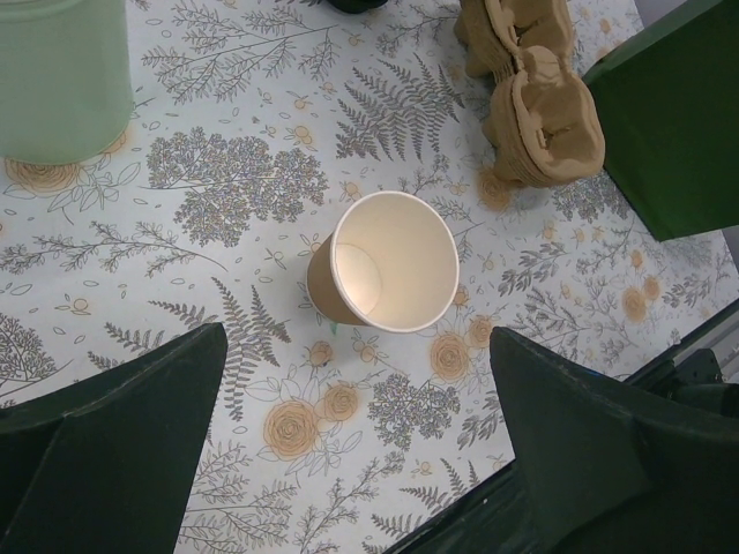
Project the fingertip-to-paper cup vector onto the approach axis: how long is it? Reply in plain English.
To be level with the paper cup, the gripper must still advance 15.7 centimeters.
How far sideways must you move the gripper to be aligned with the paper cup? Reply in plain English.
Taken left-right from the claw, the paper cup is located 1.9 centimeters right.
